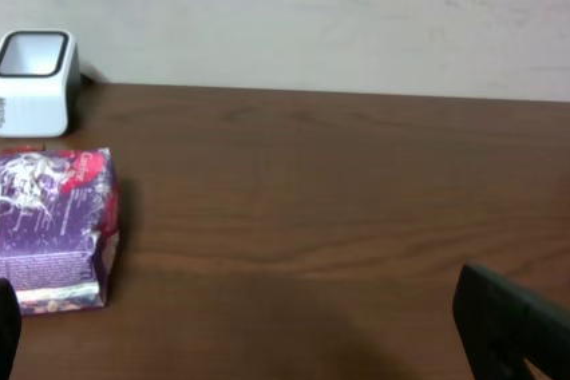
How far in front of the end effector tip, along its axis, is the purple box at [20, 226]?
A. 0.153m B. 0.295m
A. 0.153m
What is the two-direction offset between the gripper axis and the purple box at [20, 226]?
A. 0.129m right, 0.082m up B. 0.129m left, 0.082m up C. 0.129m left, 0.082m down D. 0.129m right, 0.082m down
C. 0.129m left, 0.082m down
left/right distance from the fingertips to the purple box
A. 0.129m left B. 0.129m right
A. 0.129m left
